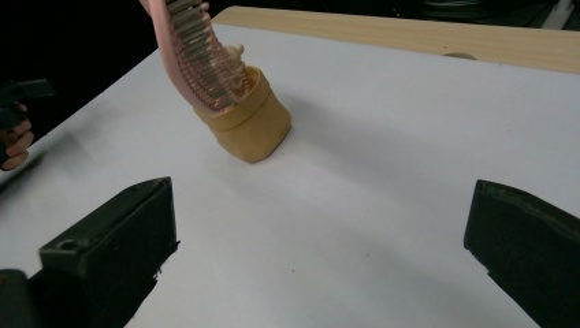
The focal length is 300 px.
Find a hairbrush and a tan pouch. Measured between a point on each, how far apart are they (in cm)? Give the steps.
Hairbrush: pixel (201, 78), depth ≈ 18.0 cm
Tan pouch: pixel (251, 127), depth ≈ 29.3 cm
Offset in the image plane ≈ 2.2 cm
Depth offset = 29.3 - 18.0 = 11.3 cm
Total distance = √(offset in the image plane² + depth offset²) = √(2.2² + 11.3²) = 11.5 cm
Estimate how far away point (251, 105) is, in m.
0.28
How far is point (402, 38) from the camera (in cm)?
41.0
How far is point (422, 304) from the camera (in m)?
0.20
